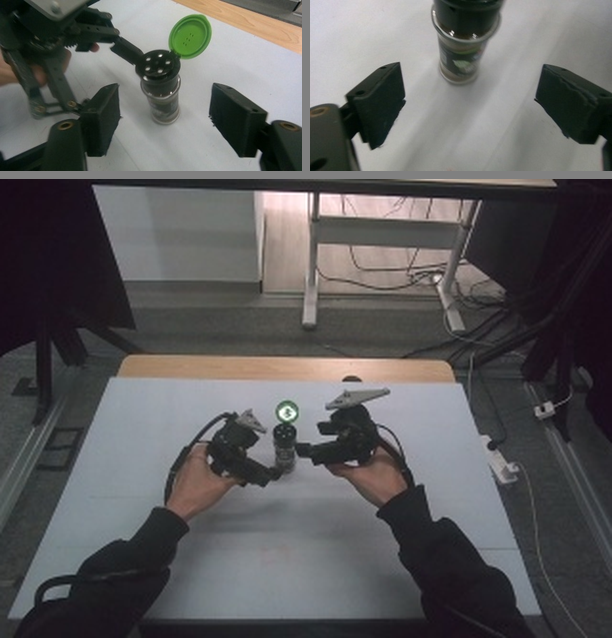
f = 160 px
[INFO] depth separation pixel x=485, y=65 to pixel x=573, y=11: 3.4 centimetres
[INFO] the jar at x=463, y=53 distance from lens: 10.3 centimetres
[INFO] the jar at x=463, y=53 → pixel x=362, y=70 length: 11.7 centimetres
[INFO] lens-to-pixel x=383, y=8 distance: 18.7 centimetres
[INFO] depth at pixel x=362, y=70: 15.8 centimetres
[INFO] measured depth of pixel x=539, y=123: 15.1 centimetres
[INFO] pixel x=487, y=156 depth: 13.9 centimetres
